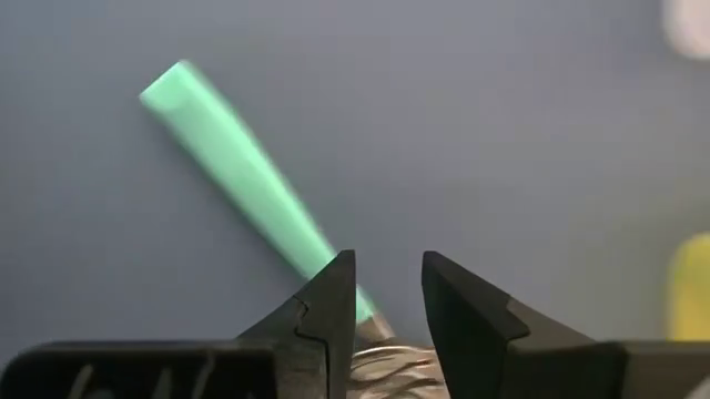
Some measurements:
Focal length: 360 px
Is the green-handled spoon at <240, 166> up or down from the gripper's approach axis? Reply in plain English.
To aim directly at the green-handled spoon at <240, 166>, the end effector must shift, in its own frame, up.
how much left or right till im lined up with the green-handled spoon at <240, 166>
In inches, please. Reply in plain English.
Measured sideways from the fingers, the position of the green-handled spoon at <240, 166> is 2.1 in left.
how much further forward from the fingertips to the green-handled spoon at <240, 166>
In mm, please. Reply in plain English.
To be level with the green-handled spoon at <240, 166>, the gripper must still advance 32 mm.
